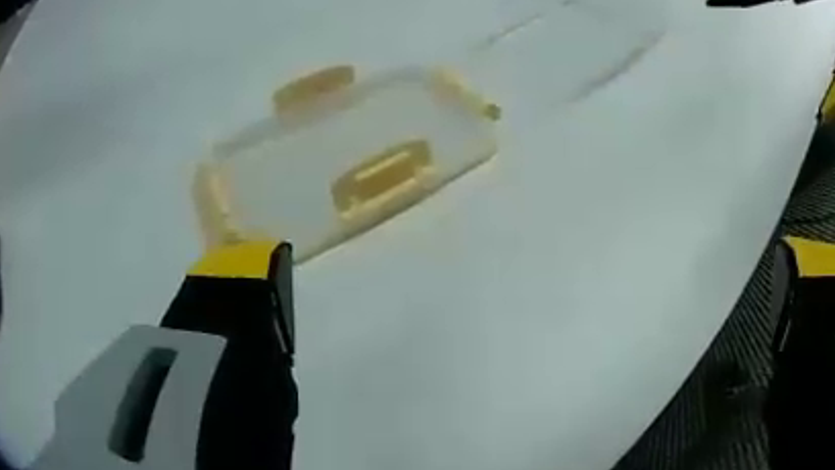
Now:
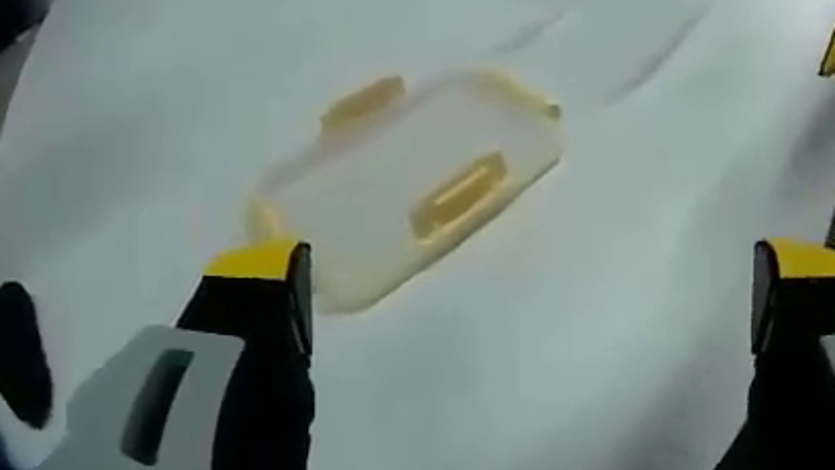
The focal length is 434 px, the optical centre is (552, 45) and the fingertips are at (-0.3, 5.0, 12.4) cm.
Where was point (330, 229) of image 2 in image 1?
[262, 195]
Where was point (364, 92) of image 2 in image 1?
[313, 77]
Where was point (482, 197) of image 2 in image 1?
[405, 180]
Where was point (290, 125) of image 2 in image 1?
[251, 105]
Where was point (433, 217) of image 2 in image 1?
[352, 192]
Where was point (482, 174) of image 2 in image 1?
[403, 158]
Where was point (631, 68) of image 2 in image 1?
[584, 78]
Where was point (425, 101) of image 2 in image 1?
[375, 92]
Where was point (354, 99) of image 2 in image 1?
[303, 82]
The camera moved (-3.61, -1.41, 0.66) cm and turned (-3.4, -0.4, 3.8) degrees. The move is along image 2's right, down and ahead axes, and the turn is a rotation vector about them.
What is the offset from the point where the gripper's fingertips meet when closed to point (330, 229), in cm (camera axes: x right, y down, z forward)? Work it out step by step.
In image 1: (262, 195)
Lens distortion: too large to triangulate
Depth ~ 19.7 cm
Right of the camera ~ -12.0 cm
Down from the camera ~ 9.9 cm
From the fingertips = (right, down, depth) - fingertips = (-12.0, 9.9, 19.7) - (-0.3, 5.0, 12.4) = (-11.7, 4.9, 7.3) cm
Between the fingers? no
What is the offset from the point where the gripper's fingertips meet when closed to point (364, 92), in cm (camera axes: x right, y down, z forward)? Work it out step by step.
In image 1: (313, 77)
Lens distortion: too large to triangulate
Depth ~ 24.5 cm
Right of the camera ~ -11.4 cm
Down from the camera ~ 2.9 cm
From the fingertips = (right, down, depth) - fingertips = (-11.4, 2.9, 24.5) - (-0.3, 5.0, 12.4) = (-11.1, -2.1, 12.1) cm
Between the fingers? no
